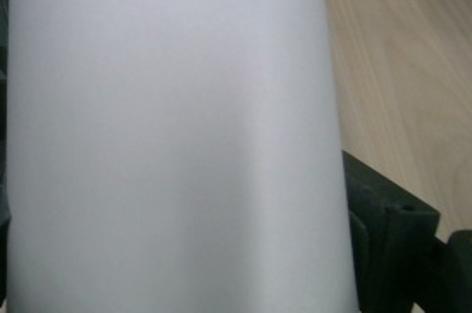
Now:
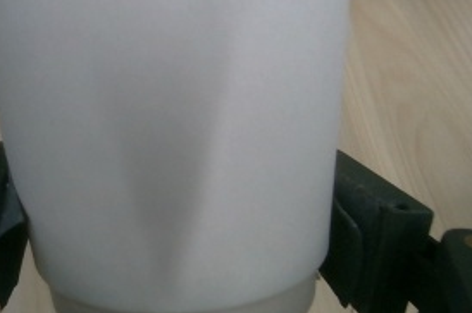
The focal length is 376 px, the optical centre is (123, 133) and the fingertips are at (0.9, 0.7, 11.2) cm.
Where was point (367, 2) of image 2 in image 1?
[406, 42]
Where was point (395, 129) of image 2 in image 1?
[430, 170]
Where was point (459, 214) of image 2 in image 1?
out of view
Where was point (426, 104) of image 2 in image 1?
[466, 145]
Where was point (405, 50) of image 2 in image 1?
[445, 91]
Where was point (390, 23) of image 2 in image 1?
[429, 63]
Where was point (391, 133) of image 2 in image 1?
[426, 173]
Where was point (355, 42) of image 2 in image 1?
[391, 82]
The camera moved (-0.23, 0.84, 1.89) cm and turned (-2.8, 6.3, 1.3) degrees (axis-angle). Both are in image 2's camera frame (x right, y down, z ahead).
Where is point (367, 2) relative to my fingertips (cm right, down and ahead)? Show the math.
Same point in image 1: (406, 42)
Lens distortion: small
Without the rotation = (406, 42) rotated by (2.8, -6.3, -1.3) degrees = (347, 24)
Parallax in y = 24 − 2 = 22 px
Pixels from centre = 24 − 133 = -109 px
Depth = (focal length × move down − pixels from centre × move ahead) ÷ parallax = (376 × 0.84 − (-109) × 1.89) ÷ 22 = (315.84 − (-206.01)) ÷ 22 = 521.85 ÷ 22 = 23.7 cm
Right of the camera ≈ 15.6 cm
Down from the camera ≈ -8.4 cm
From the fingertips = (right, down, depth) − fingertips = (15.6, -8.4, 23.7) − (0.9, 0.7, 11.2) = (14.7, -9.1, 12.5) cm
If I closed now, would that point be between the fingertips? no
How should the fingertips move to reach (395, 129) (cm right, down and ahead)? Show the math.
Same point in image 1: (430, 170)
Lens distortion: small
Without the rotation = (430, 170) rotated by (2.8, -6.3, -1.3) degrees = (366, 143)
Parallax in x = 366 − 395 = -29 px
Pixels from centre = 366 − 123 = 243 px
Depth = (focal length × move right − pixels from centre × move ahead) ÷ parallax = (376 × (-0.23) − 243 × 1.89) ÷ (-29) = (-86.48 − 459.27) ÷ (-29) = -545.75 ÷ (-29) = 18.8 cm
Right of the camera ≈ 13.8 cm
Down from the camera ≈ -0.2 cm
From the fingertips = (right, down, depth) − fingertips = (13.8, -0.2, 18.8) − (0.9, 0.7, 11.2) = (12.9, -0.9, 7.6) cm
If I closed now, would that point be between the fingertips? no
